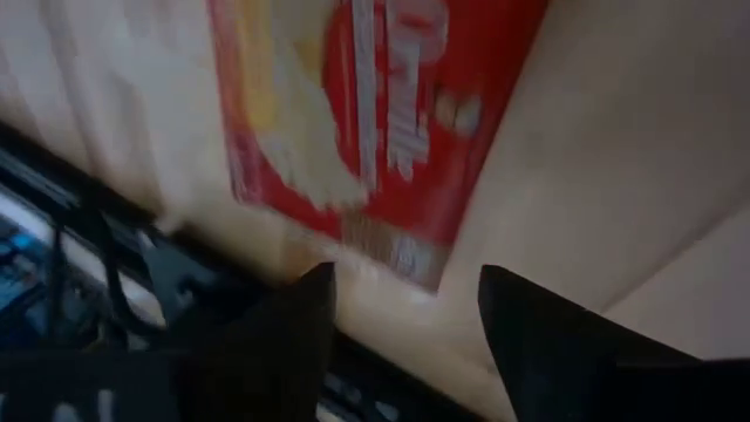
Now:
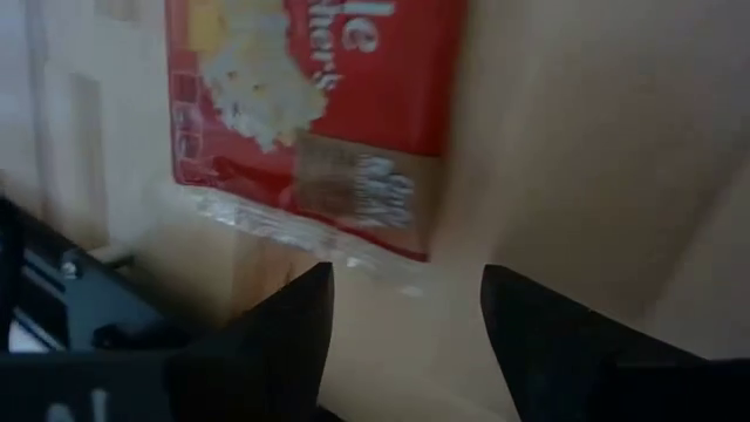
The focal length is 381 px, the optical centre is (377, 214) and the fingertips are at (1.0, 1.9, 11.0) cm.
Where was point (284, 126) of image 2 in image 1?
[333, 198]
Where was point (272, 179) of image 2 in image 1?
[321, 224]
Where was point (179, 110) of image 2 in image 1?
[237, 155]
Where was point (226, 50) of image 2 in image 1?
[281, 137]
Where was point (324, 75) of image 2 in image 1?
[368, 179]
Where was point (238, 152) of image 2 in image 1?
[293, 203]
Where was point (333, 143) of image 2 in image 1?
[373, 221]
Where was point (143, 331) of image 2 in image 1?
[213, 287]
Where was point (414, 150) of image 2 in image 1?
[434, 240]
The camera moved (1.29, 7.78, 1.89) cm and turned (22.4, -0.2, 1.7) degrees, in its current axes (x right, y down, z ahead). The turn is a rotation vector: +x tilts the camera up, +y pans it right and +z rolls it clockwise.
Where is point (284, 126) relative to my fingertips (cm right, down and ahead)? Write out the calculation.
In image 1: (333, 198)
Lens distortion: small
Without the rotation = (333, 198) rotated by (-22.4, 0.2, -1.7) degrees = (333, 354)
Parallax in y = 354 - 126 = 228 px
Pixels from centre = 354 - 214 = 140 px
Depth = (focal length * move down - pixels from centre * move ahead) / parallax = (381 * 7.78 - 140 * 1.89) / 228 = (2964.18 - 264.6) / 228 = 2699.58 / 228 = 11.8 cm
Right of the camera = (x - centre x) * depth / focal length = (284 - 377) * 11.8 / 381 = -2.9 cm
Down from the camera = (y - centre y) * depth / focal length = (126 - 214) * 11.8 / 381 = -2.7 cm
Offset = (right, down, depth) - fingertips = (-2.9, -2.7, 11.8) - (1.0, 1.9, 11.0) = (-3.9, -4.6, 0.8) cm
Between the fingers? no
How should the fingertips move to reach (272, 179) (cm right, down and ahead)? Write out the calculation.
In image 1: (321, 224)
Lens distortion: small
Without the rotation = (321, 224) rotated by (-22.4, 0.2, -1.7) degrees = (320, 385)
Parallax in y = 385 - 179 = 206 px
Pixels from centre = 385 - 214 = 171 px
Depth = (focal length * move down - pixels from centre * move ahead) / parallax = (381 * 7.78 - 171 * 1.89) / 206 = (2964.18 - 323.19) / 206 = 2640.99 / 206 = 12.8 cm
Right of the camera = (x - centre x) * depth / focal length = (272 - 377) * 12.8 / 381 = -3.5 cm
Down from the camera = (y - centre y) * depth / focal length = (179 - 214) * 12.8 / 381 = -1.2 cm
Offset = (right, down, depth) - fingertips = (-3.5, -1.2, 12.8) - (1.0, 1.9, 11.0) = (-4.5, -3.1, 1.8) cm
Between the fingers? no
